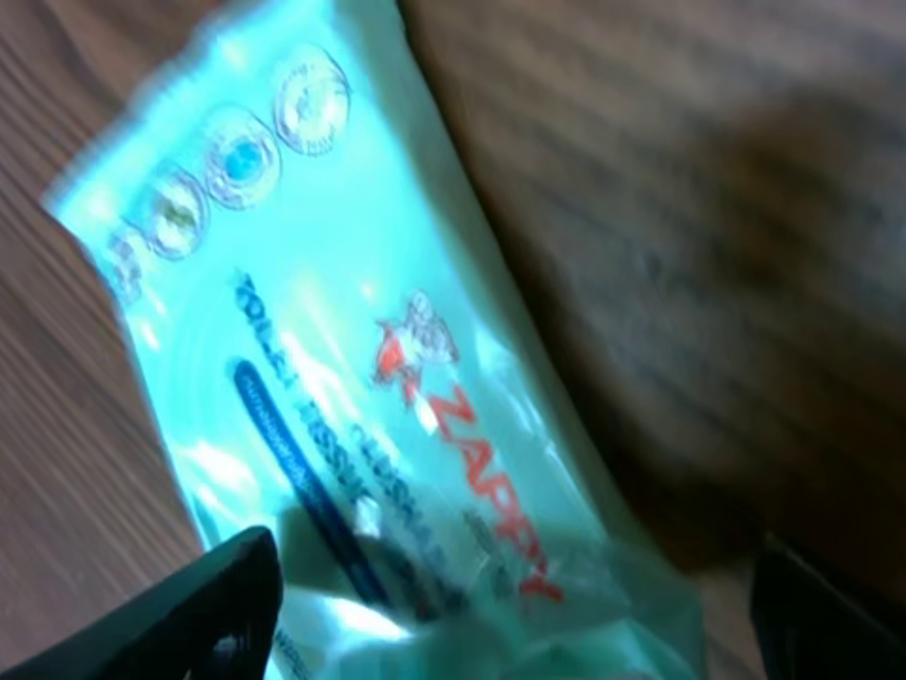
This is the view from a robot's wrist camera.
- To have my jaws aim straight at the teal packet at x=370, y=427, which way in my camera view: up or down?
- Up.
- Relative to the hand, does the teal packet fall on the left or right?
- Left.
